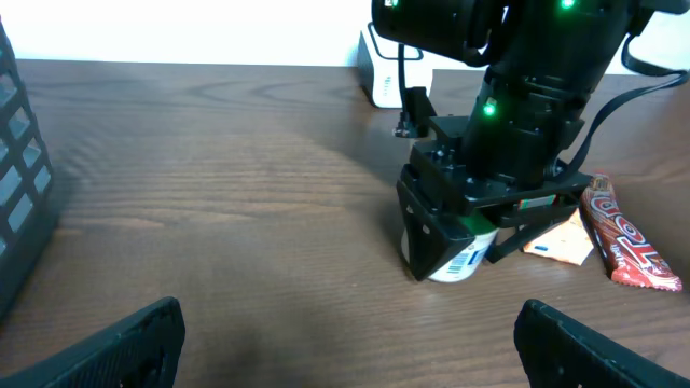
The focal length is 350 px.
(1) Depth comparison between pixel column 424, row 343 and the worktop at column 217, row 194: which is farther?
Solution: The worktop at column 217, row 194.
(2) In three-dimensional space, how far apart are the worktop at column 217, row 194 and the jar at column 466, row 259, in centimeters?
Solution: Around 22.7cm.
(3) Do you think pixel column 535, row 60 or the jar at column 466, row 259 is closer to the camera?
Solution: Pixel column 535, row 60.
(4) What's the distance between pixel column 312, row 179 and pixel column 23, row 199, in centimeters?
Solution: Around 22.4cm.
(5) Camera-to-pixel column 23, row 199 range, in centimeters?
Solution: Around 22.2cm.
